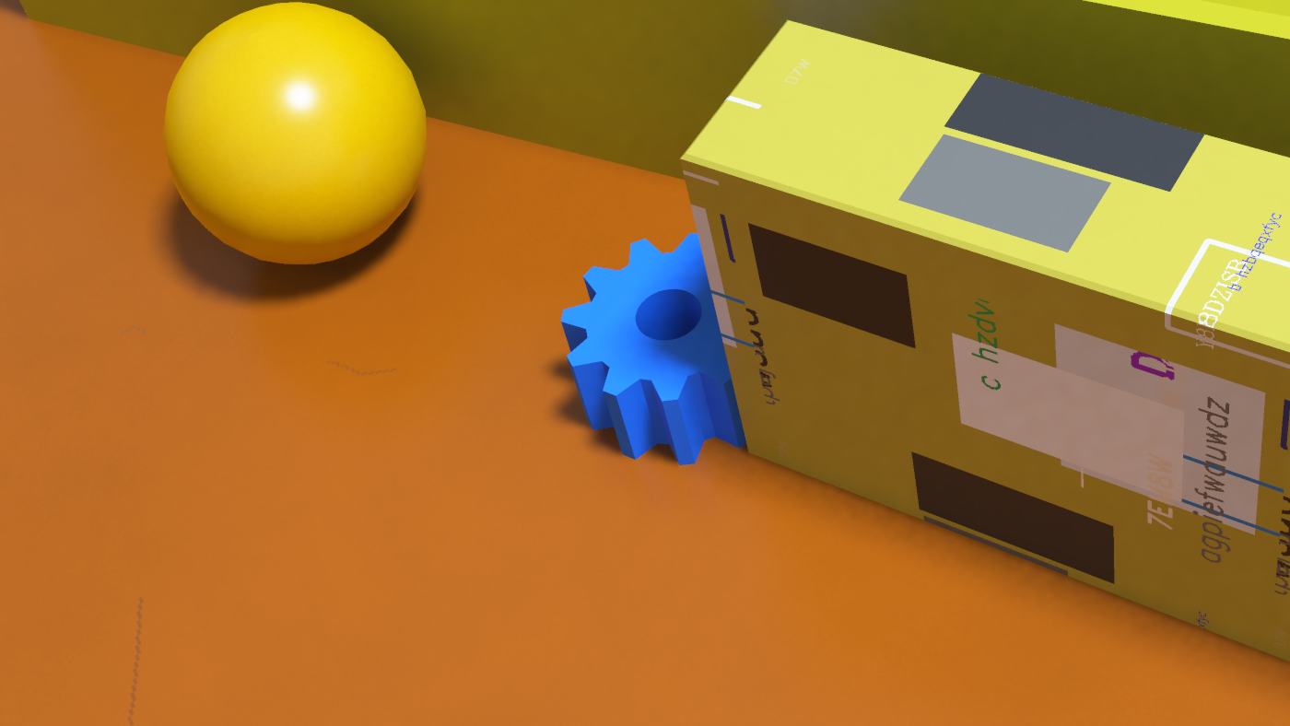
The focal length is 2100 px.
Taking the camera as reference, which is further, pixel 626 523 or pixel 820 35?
pixel 626 523

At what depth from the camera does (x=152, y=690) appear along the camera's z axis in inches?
15.96

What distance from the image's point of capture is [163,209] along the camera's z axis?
19.39 inches

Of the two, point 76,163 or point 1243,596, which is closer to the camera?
point 1243,596

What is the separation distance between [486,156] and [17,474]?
0.126 m

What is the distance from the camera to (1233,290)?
31.3 centimetres

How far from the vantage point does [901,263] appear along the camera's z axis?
34.1cm

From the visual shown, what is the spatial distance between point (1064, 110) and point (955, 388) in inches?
2.00

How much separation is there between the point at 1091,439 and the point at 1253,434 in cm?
3.2

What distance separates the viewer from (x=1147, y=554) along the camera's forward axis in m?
0.364

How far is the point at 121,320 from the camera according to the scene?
47.2 cm

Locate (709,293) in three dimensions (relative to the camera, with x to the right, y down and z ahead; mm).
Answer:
(13, -14, 417)

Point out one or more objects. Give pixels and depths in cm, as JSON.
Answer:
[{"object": "ball", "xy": [295, 134], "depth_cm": 43.0}]

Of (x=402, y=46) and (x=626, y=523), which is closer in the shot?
(x=626, y=523)

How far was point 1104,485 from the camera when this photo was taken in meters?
0.356

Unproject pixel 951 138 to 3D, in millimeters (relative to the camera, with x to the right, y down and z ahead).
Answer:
(50, -37, 343)

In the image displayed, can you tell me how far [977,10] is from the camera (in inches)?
15.20

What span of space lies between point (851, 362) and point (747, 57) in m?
0.085
